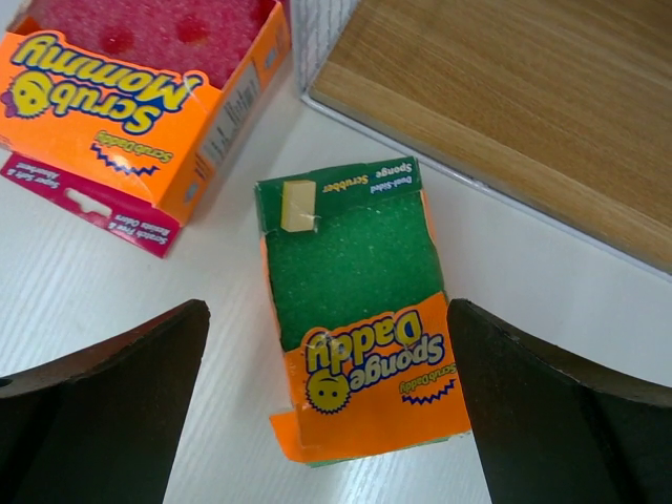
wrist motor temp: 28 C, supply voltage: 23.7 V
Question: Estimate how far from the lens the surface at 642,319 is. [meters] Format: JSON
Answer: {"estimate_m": 0.218}

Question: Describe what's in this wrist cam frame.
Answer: An orange and green Sponge Daddy pack lies on a white surface between two dark gripper fingers, with a Scrub Mommy box at the upper left and a wood-coloured panel at the upper right.

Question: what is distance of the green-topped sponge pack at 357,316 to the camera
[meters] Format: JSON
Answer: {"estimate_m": 0.164}

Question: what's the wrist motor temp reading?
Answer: The wrist motor temp is 28 C.

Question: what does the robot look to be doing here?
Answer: It looks like it's lining up to grasp the Sponge Daddy pack.

